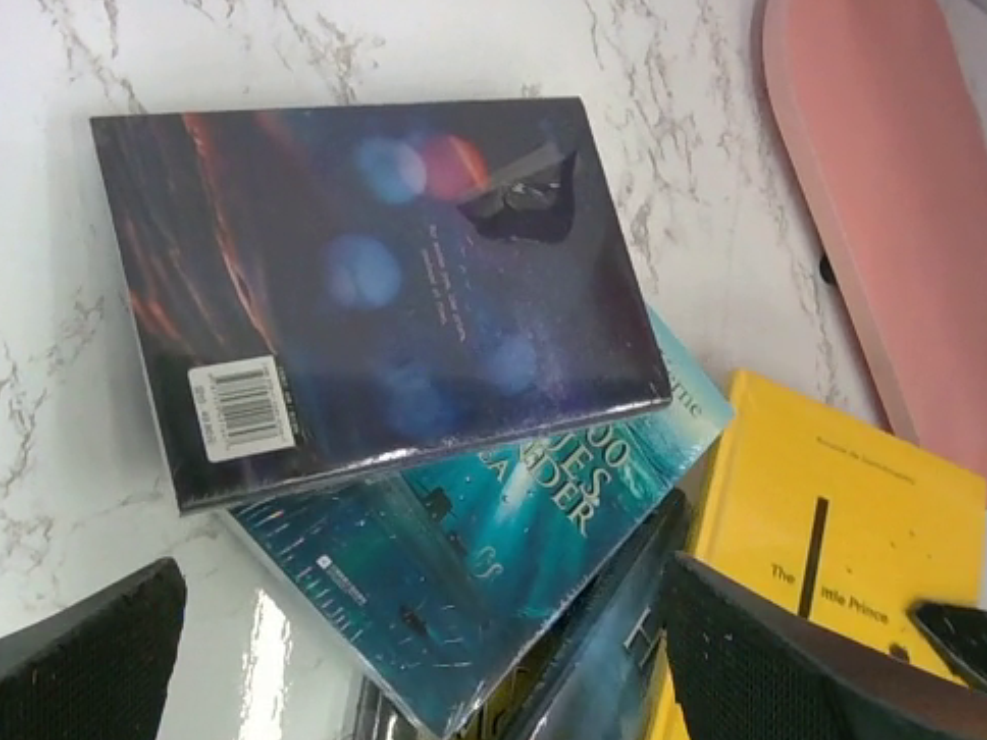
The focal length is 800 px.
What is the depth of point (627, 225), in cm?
43.6
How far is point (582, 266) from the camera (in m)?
0.35
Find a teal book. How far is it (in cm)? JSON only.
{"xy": [443, 565], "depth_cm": 32.9}
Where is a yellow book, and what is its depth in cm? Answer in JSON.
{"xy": [828, 514], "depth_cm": 39.0}
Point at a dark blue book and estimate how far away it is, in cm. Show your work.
Position in the image: (376, 286)
Edge pixels: (347, 107), (425, 459)
Apparent size = sqrt((425 - 347)^2 + (459 - 107)^2) = 361 px
True size: about 14.9 cm
Depth = focal length * true size / apparent size = 800 * 14.9 / 361 = 33.0 cm
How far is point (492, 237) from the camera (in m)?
0.34
